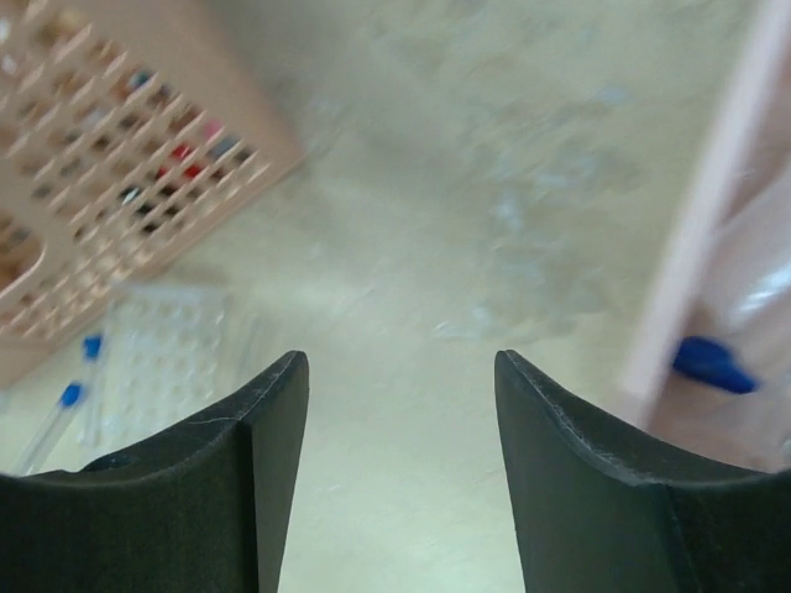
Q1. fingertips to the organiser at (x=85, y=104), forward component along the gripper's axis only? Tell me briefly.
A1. About 0.148m.

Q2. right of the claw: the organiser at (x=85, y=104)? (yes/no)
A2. No.

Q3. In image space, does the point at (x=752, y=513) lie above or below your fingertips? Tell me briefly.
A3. In the frame, the point at (x=752, y=513) is below the fingertips.

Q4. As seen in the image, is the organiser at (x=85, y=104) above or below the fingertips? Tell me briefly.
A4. The organiser at (x=85, y=104) appears above the fingertips in the image.

